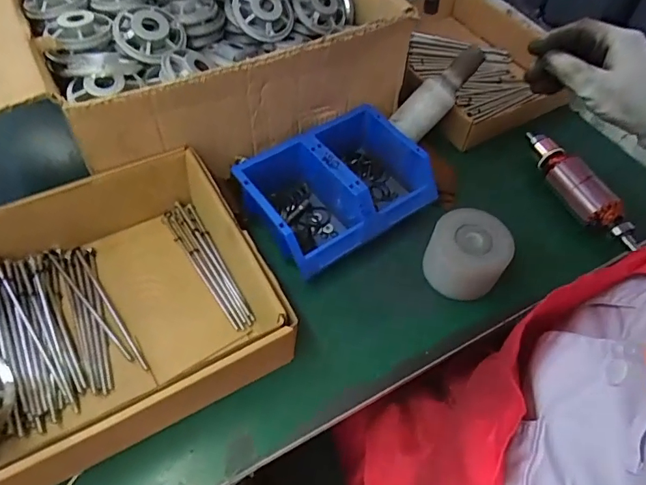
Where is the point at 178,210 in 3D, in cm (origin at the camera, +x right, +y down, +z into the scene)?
(-18.0, -3.9, 58.7)

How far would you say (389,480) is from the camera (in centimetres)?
53.1

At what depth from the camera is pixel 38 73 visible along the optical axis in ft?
1.524

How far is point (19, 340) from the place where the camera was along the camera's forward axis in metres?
0.463

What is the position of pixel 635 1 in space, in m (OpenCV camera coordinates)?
(0.545, -0.420, 0.832)

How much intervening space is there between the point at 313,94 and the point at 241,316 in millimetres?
294

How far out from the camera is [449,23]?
85.3 cm

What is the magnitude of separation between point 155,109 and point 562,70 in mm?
401

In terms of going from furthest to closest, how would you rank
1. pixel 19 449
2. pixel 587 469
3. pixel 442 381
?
1. pixel 442 381
2. pixel 19 449
3. pixel 587 469

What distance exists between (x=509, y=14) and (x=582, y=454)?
77.8 cm

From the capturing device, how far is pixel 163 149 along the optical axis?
546 millimetres

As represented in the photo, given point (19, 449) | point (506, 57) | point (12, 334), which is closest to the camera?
point (19, 449)

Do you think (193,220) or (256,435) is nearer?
(256,435)

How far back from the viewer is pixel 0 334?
465mm

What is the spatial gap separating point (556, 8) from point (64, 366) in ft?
3.035

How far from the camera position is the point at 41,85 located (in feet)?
1.491

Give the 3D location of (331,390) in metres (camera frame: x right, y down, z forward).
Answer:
(0.008, 0.155, 0.500)

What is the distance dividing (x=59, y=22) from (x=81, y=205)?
0.691 ft

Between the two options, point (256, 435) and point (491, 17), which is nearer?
point (256, 435)

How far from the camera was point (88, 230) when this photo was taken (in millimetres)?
555

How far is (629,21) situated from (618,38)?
22.64 inches

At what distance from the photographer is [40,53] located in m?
0.509

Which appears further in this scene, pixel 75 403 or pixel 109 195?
pixel 109 195
